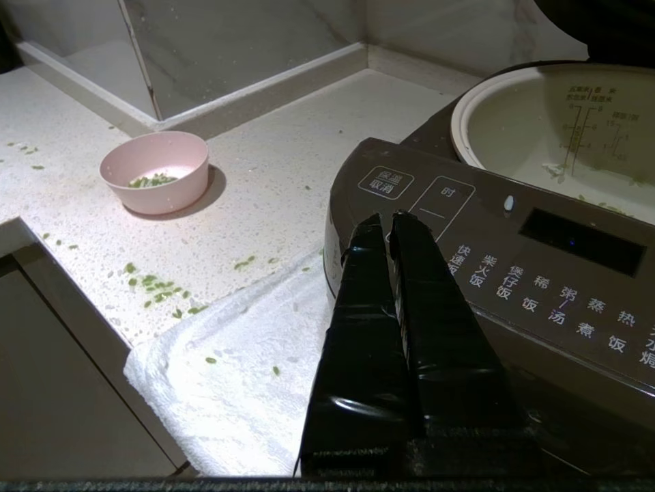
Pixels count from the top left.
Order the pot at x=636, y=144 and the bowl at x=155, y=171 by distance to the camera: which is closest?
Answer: the pot
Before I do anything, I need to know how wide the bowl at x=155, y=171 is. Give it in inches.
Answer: approximately 4.8in
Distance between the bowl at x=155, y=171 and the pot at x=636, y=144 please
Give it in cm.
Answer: approximately 53.0cm
